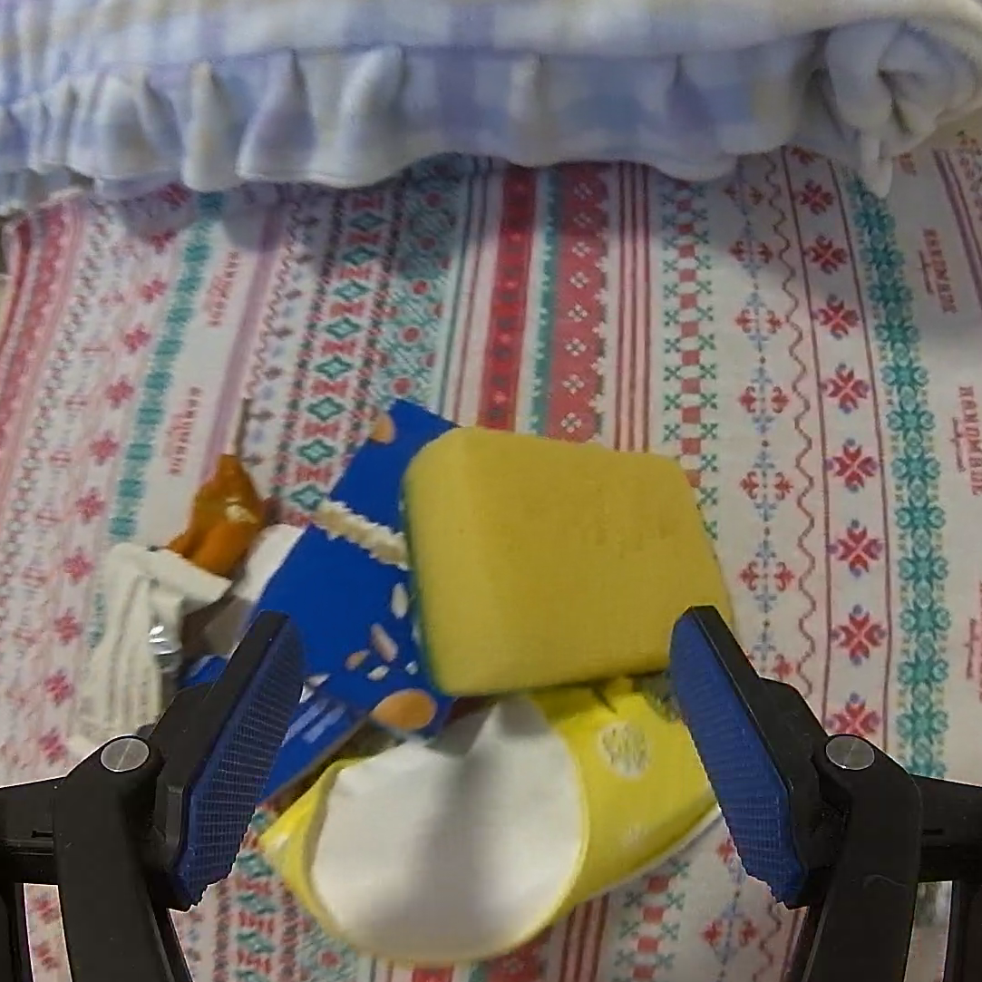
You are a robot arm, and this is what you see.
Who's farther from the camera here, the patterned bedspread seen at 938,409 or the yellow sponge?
The patterned bedspread
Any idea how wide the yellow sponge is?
5.8 cm
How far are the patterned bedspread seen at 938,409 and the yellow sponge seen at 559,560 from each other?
14.9 cm
